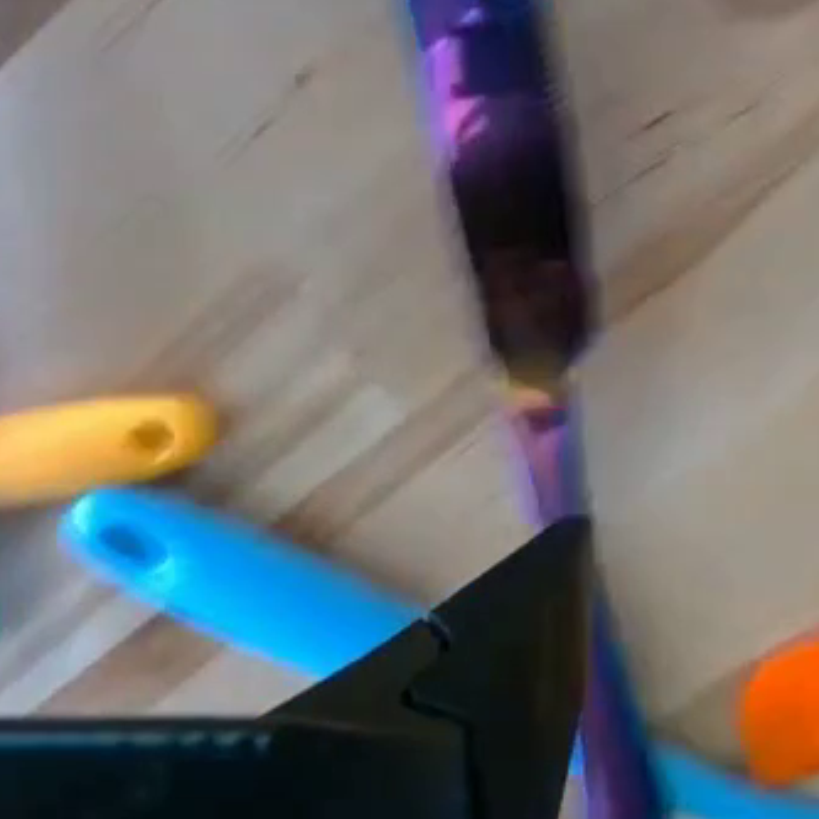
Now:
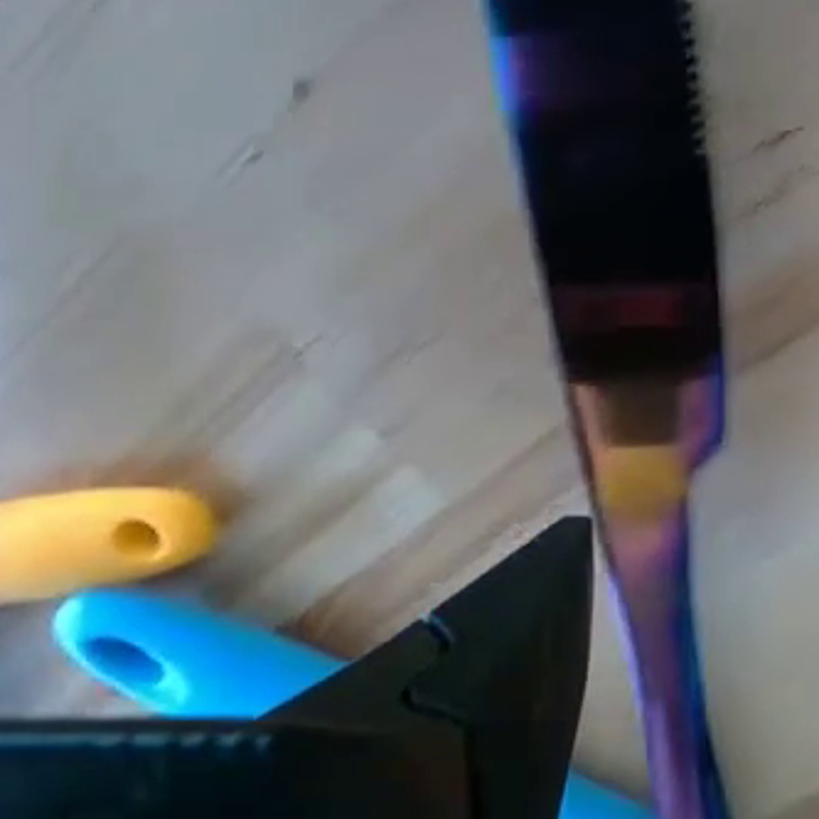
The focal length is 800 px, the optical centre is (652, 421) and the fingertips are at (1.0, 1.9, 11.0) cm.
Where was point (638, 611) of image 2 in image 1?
[546, 502]
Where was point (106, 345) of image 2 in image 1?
[133, 278]
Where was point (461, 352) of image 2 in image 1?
[414, 290]
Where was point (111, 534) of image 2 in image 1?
[129, 436]
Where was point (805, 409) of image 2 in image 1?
[685, 334]
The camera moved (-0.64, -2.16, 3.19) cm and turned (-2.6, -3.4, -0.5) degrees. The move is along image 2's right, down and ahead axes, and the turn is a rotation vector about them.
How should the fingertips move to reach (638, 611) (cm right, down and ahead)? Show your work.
Match in image 1: (546, 502)
Lens distortion: small
Without the rotation = (546, 502) rotated by (2.6, 3.4, 0.5) degrees = (594, 464)
Shift in y = 464 - 611 = -147 px
Pixels from centre = 464 - 421 = 43 px
Depth = (focal length * move down - pixels from centre * move ahead) / shift = (800 * (-2.16) - 43 * 3.19) / (-147) = (-1728 - 137.17) / (-147) = -1865.17 / (-147) = 12.7 cm
Right of the camera = (x - centre x) * depth / focal length = (638 - 652) * 12.7 / 800 = -0.2 cm
Down from the camera = (y - centre y) * depth / focal length = (611 - 421) * 12.7 / 800 = 3.0 cm
Offset = (right, down, depth) - fingertips = (-0.2, 3.0, 12.7) - (1.0, 1.9, 11.0) = (-1.2, 1.1, 1.7) cm
Between the fingers? maybe
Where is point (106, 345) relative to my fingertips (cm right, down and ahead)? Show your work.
Match in image 1: (133, 278)
Lens distortion: small
Without the rotation = (133, 278) rotated by (2.6, 3.4, 0.5) degrees = (195, 242)
Shift in y = 242 - 345 = -103 px
Pixels from centre = 242 - 421 = -179 px
Depth = (focal length * move down - pixels from centre * move ahead) / shift = (800 * (-2.16) - (-179) * 3.19) / (-103) = (-1728 - (-571.01)) / (-103) = -1156.99 / (-103) = 11.2 cm
Right of the camera = (x - centre x) * depth / focal length = (106 - 652) * 11.2 / 800 = -7.6 cm
Down from the camera = (y - centre y) * depth / focal length = (345 - 421) * 11.2 / 800 = -1.1 cm
Offset = (right, down, depth) - fingertips = (-7.6, -1.1, 11.2) - (1.0, 1.9, 11.0) = (-8.6, -3.0, 0.2) cm
Between the fingers? no
